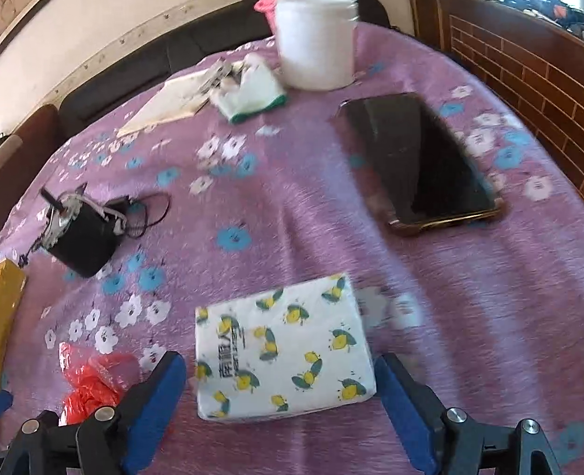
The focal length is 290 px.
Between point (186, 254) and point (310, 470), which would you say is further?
point (186, 254)

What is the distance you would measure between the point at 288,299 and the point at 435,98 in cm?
22.7

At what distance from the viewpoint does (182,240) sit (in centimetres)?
19.5

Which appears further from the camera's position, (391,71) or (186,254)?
(391,71)

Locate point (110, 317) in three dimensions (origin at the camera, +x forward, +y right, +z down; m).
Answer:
(0.169, -0.130, 0.053)

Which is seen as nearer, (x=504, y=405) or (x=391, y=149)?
(x=504, y=405)

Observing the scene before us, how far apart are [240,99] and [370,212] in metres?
0.195

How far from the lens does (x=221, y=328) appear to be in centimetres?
11.5

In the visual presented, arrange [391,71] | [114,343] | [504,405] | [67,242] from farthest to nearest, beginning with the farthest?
[391,71] > [67,242] > [114,343] > [504,405]

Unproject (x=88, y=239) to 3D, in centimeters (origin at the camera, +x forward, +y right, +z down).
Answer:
(19.1, -16.5, -0.4)

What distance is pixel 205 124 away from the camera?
12.11 inches

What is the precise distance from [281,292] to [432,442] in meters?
0.082

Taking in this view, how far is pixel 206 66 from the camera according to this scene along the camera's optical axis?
474 mm

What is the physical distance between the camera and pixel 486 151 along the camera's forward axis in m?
0.165

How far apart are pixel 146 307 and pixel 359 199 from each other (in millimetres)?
153

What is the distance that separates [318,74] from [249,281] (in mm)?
232

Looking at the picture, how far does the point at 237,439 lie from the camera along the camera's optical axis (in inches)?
4.17

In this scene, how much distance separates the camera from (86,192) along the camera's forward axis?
1.021 ft

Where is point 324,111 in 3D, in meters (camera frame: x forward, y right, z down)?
(0.255, 0.031, -0.121)

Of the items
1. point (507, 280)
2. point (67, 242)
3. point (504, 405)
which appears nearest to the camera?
point (504, 405)

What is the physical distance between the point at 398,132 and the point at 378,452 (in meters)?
0.208

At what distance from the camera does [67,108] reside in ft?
3.933

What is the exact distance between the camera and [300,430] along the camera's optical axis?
10.4 cm
